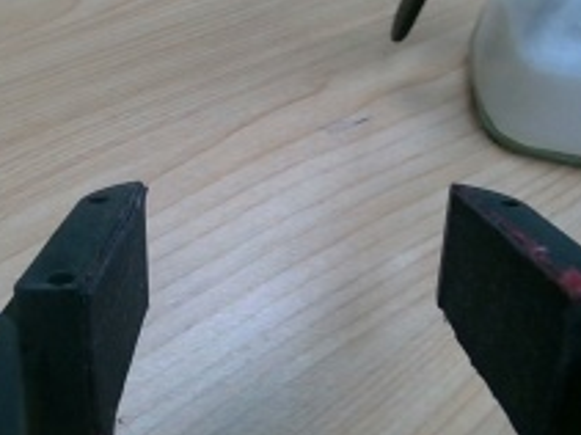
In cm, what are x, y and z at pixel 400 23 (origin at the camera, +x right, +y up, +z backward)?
(3.6, 6.4, -19.7)

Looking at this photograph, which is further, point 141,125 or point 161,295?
point 141,125

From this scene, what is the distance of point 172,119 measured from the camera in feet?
0.614

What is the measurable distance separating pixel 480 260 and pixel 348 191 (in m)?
0.089

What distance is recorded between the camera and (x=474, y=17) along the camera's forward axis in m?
0.259

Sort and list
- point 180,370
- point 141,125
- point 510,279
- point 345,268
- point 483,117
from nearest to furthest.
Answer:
point 510,279, point 180,370, point 345,268, point 141,125, point 483,117

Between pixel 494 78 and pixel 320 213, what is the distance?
0.077 m

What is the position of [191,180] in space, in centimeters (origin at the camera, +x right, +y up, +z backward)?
(-2.9, 1.1, -17.1)

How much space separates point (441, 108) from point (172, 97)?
0.306ft

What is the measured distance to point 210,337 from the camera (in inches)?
5.50

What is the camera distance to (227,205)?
0.167m

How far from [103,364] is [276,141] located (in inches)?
4.85

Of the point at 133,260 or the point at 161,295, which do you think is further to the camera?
the point at 161,295

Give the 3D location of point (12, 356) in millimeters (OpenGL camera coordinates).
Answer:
(-29, -15, -61)

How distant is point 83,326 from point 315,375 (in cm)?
8.0

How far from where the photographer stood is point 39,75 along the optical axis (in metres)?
0.191

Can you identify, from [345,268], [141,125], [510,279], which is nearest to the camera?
[510,279]

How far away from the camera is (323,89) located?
0.209 meters

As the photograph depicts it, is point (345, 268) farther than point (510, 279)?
Yes

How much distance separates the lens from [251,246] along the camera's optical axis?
159 millimetres

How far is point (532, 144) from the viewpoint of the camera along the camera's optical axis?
197mm

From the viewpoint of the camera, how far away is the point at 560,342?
7.3 centimetres
